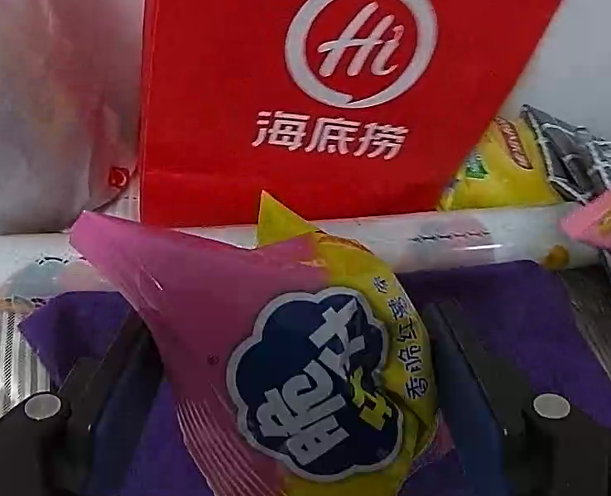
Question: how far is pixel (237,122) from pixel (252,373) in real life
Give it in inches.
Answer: 8.5 in

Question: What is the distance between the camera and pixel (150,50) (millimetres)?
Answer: 234 mm

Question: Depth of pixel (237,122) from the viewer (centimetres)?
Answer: 28.2 cm

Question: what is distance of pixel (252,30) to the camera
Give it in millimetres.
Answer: 236 mm

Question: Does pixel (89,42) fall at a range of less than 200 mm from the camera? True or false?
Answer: false

